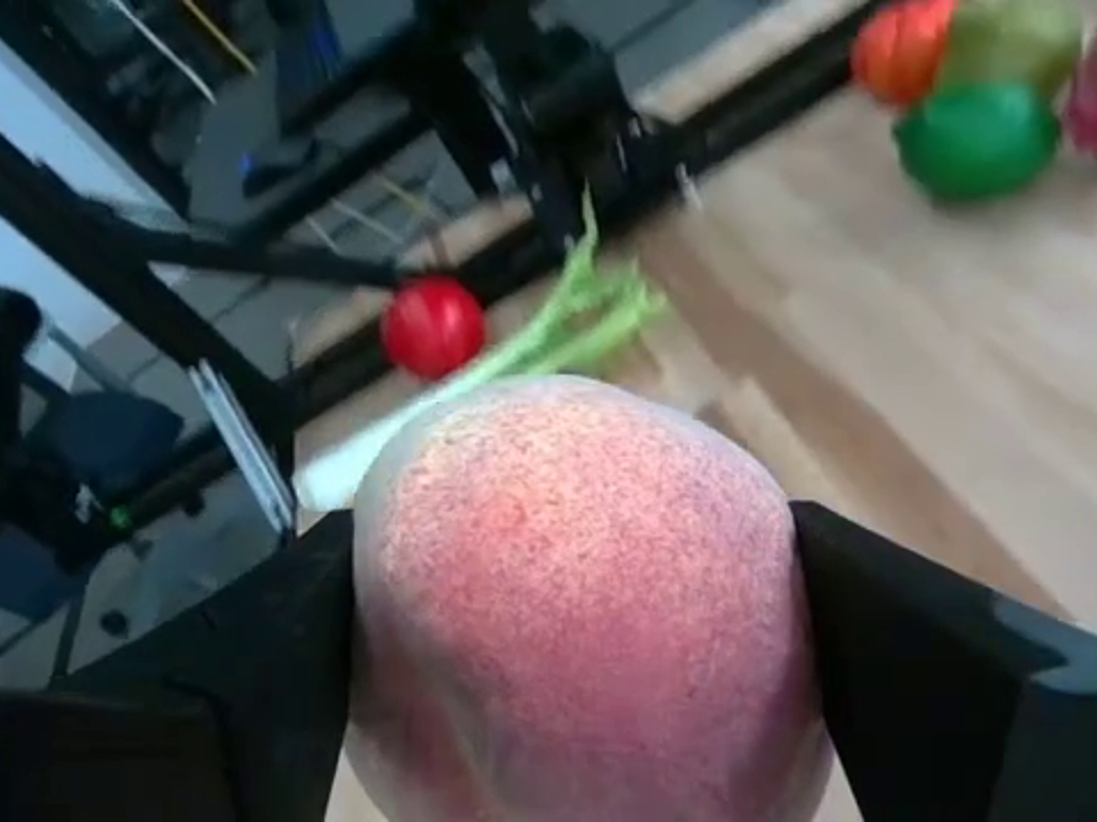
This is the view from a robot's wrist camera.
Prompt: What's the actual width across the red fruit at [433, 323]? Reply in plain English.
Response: Edge to edge, the red fruit at [433, 323] spans 8.1 cm.

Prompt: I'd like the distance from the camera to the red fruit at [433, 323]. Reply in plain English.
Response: The distance between the lens and the red fruit at [433, 323] is 57.1 cm.

